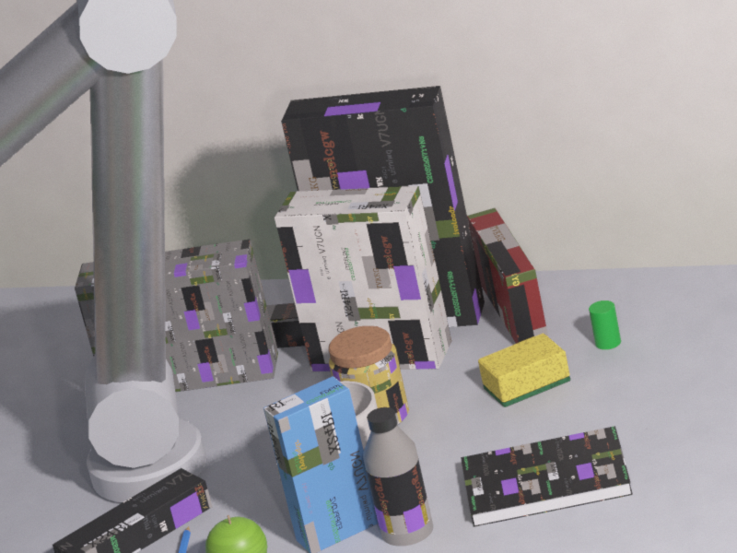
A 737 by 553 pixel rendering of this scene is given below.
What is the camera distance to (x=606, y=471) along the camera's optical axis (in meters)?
3.10

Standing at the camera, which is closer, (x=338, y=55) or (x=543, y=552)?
(x=543, y=552)

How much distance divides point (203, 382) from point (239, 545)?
43.1 cm

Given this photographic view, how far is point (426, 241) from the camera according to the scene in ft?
11.04

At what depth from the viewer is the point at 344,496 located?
3.10 m

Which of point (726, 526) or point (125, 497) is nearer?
point (726, 526)

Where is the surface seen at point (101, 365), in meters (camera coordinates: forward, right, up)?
(3.227, -0.294, -0.098)

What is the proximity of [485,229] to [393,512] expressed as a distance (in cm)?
50.6

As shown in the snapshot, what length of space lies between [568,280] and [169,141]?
0.60 meters

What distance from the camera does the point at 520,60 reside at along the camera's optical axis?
3.60 metres

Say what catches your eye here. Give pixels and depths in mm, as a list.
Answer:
- box (321, 464): 3071 mm
- book (545, 476): 3121 mm

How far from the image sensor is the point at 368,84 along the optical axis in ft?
12.05

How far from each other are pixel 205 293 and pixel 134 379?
0.21 m

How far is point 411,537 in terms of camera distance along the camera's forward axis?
308.2 centimetres

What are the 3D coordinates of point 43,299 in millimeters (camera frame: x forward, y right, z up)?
(3744, -415, -29)

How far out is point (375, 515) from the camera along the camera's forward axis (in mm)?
3127

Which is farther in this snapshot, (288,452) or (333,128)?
(333,128)

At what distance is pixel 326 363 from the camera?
3433 mm
